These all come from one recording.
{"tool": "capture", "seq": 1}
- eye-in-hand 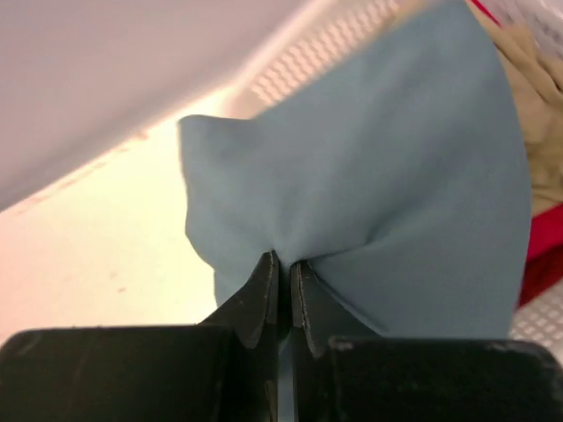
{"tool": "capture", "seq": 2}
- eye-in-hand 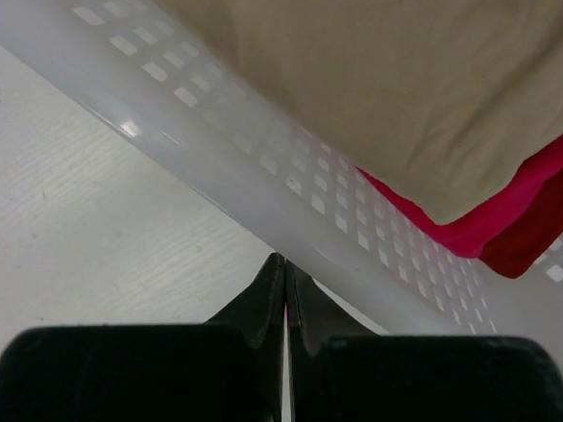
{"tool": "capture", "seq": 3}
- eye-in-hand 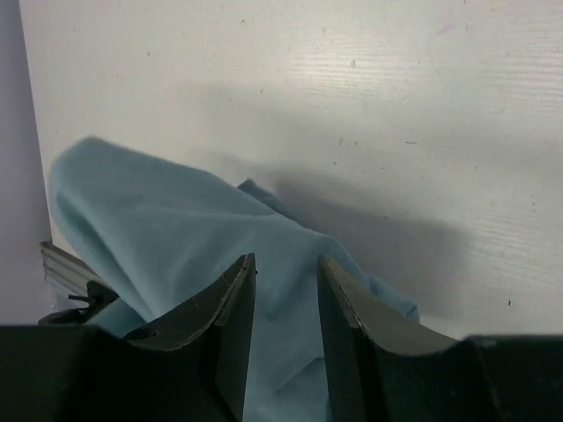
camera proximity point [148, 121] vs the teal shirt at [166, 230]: teal shirt at [166, 230]
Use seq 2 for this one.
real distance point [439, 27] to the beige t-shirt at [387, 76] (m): 0.030
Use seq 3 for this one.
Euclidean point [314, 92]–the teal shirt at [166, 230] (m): 0.190
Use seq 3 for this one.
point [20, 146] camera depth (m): 0.719
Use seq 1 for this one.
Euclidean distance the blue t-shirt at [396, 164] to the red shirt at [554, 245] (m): 0.235
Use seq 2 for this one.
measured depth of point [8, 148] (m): 0.207
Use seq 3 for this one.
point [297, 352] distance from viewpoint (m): 0.202
